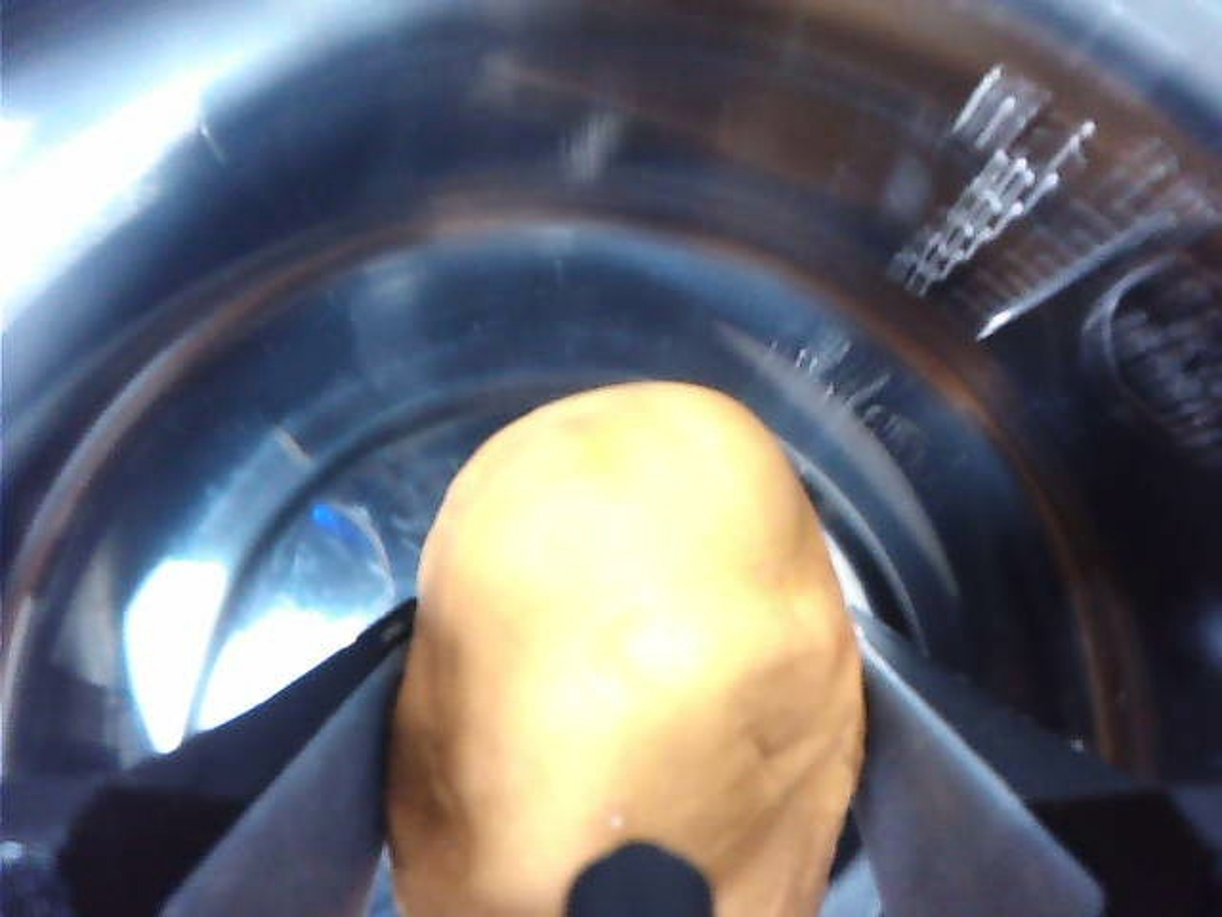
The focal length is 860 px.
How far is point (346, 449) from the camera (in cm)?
16.7
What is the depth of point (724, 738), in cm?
8.3
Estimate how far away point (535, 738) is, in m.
0.08
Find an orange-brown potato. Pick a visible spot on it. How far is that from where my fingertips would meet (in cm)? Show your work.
Where the fingertips would meet: pixel (625, 622), depth ≈ 13.4 cm
Orange-brown potato: pixel (634, 667), depth ≈ 8.1 cm
Ahead = object depth − fingertip depth = 8.1 − 13.4 = -5.3 cm
Right of the fingertips ≈ 0.1 cm
Down from the fingertips ≈ -0.6 cm
Total distance = √(ahead² + right² + down²) = √((-5.3)² + 0.1² + (-0.6)²) = 5.3 cm
